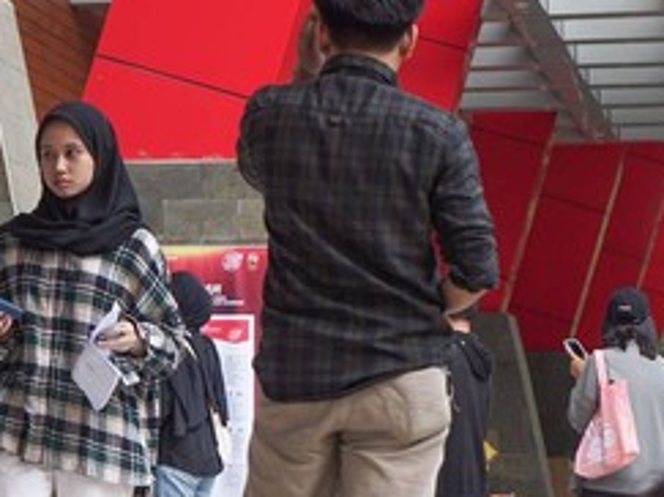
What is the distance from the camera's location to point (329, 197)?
620 cm

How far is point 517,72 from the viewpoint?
2227 cm

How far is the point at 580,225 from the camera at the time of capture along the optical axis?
27.7m

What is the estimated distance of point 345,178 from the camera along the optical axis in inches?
244

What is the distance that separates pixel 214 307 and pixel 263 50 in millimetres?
2015

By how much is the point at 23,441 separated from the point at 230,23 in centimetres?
704

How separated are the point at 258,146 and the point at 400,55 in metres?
0.38

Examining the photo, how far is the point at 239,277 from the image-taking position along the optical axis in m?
13.0

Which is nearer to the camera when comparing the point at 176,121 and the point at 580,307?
the point at 176,121

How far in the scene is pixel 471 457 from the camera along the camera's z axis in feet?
42.5

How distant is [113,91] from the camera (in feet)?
46.7

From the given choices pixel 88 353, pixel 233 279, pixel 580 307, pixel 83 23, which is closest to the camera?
pixel 88 353

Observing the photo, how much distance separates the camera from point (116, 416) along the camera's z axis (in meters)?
7.61

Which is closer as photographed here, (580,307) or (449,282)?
(449,282)

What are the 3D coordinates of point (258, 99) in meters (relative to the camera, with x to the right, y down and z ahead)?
(-0.16, -0.33, 6.35)

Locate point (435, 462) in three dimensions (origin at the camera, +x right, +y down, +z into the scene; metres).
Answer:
(0.22, 0.46, 6.21)

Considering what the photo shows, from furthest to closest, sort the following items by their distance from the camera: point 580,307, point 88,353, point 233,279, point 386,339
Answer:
point 580,307 → point 233,279 → point 88,353 → point 386,339

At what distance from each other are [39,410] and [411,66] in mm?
11595

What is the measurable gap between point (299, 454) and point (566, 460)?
73.0 feet

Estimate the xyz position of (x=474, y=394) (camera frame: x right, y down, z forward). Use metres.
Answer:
(0.65, 0.67, 13.07)

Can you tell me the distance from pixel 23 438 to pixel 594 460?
595cm

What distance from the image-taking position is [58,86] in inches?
841
